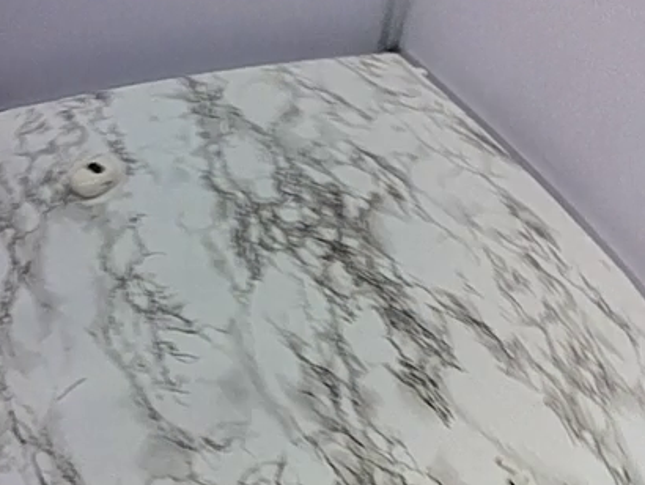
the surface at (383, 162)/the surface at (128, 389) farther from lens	The surface at (383, 162).
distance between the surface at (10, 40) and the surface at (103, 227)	33 centimeters.
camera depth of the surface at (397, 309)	48 centimeters.
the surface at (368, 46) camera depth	90 centimeters.
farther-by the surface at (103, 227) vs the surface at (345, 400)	8 centimeters.
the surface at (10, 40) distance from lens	58 centimeters.
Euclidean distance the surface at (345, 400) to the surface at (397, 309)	11 centimeters.
